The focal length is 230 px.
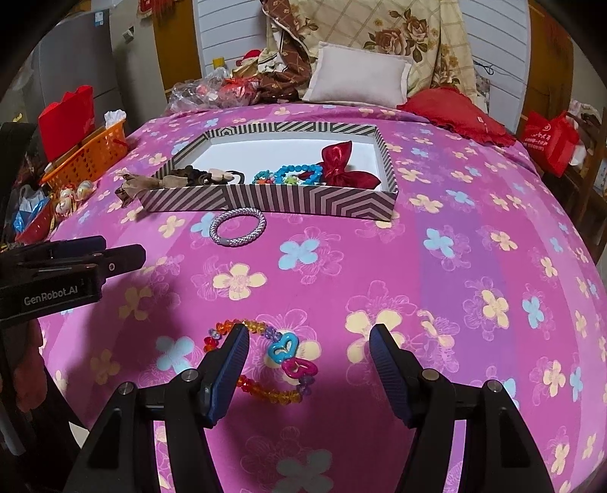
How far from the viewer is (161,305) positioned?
18.3 centimetres

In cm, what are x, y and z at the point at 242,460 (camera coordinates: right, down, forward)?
(-4.0, 12.1, 10.7)

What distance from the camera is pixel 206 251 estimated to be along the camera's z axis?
0.722 ft

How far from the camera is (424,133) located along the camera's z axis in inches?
17.87

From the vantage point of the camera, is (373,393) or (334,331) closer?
(373,393)

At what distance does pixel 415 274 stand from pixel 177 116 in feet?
3.337

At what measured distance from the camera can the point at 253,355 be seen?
155 millimetres

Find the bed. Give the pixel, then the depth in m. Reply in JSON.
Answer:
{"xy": [455, 273], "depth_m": 0.191}

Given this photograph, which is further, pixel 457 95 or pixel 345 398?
pixel 457 95

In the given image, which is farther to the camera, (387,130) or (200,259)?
(387,130)

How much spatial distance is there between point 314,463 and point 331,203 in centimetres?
22.3

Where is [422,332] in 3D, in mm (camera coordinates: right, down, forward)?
(88, 48, 158)

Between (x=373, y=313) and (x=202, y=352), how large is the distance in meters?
0.133

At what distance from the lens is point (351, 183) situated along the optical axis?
0.820ft

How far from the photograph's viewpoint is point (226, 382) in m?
0.081

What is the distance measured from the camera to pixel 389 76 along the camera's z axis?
665mm

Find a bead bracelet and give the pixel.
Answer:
[276, 357]

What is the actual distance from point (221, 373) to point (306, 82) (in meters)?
1.065

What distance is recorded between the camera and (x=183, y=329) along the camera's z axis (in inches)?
6.60
